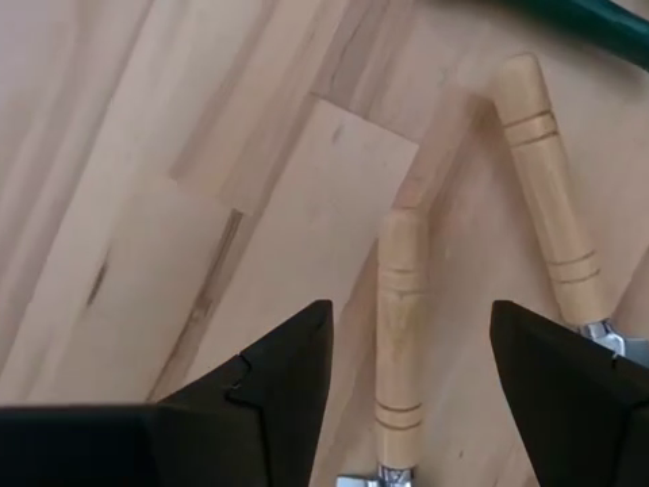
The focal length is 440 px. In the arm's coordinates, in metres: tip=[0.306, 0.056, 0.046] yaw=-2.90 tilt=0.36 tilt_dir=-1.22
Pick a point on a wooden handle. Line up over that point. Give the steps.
Wooden handle: at (521, 95)
Going straight down, the gripper lands at: (411, 306)
Error right in the image ≈ 0.035 m
Error up in the image ≈ 0.068 m
Image right, in the arm's axes = (cos(yaw), sin(yaw)) = (cos(-2.90), sin(-2.90)) = (-0.971, -0.239)
Image up, in the arm's axes = (-sin(yaw), cos(yaw)) = (0.239, -0.971)
Move = error right × image right + error up × image up = 0.035 × (-0.971, -0.239) + 0.068 × (0.239, -0.971) = (-0.018, -0.074) m
Target = tip + move = (0.306, 0.056) + (-0.018, -0.074) = (0.288, -0.018) m
Distance to move = √((-0.018)² + (-0.074)²) = 0.076 m
Already lined up (within 0.02 m)? 0.076 ≥ 0.02, so no
